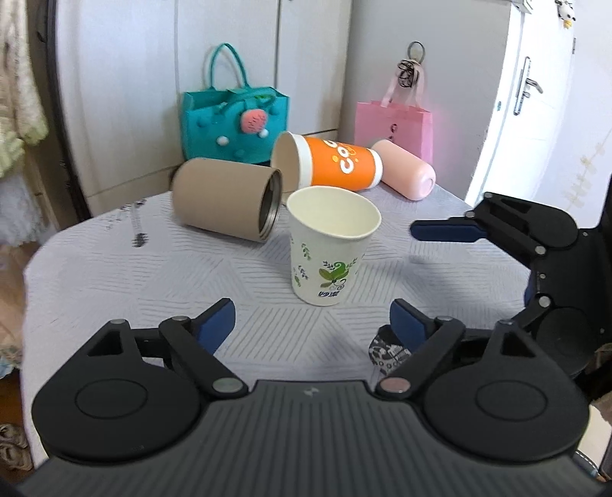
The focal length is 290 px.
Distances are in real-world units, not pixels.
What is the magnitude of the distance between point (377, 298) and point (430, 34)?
0.919 m

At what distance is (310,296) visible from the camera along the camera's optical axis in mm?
226

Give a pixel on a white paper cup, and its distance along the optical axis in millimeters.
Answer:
[331,244], 185 millimeters

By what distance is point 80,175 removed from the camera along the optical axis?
0.602 metres

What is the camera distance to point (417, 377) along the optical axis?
6.0 cm

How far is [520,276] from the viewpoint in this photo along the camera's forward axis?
0.283 metres

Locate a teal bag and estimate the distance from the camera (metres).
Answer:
[235,118], 0.659 metres

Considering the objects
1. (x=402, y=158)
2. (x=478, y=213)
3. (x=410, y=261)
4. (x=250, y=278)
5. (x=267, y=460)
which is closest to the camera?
(x=267, y=460)

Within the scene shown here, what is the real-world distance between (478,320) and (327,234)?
17.6 centimetres

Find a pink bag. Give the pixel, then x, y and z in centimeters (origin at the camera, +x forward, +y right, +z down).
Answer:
(394, 126), at (89.5, 28.7, -38.0)

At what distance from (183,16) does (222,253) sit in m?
0.740

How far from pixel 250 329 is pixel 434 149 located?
34.57 inches

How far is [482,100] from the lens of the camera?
0.659 meters

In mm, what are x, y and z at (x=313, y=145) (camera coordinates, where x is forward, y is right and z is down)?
(318, 4, -106)

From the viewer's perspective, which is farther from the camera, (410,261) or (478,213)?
(410,261)

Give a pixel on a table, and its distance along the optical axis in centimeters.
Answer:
[114,267], 23.5 centimeters

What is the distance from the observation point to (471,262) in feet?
0.967

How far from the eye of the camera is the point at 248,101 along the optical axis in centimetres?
66.1

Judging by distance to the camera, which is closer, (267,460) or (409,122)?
(267,460)

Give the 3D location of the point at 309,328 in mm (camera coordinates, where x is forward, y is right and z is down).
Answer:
(214, 0, 70)

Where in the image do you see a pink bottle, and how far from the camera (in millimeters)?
(405,174), 374 millimeters

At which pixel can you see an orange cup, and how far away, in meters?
(328, 163), 0.325 meters

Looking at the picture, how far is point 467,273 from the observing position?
279 mm
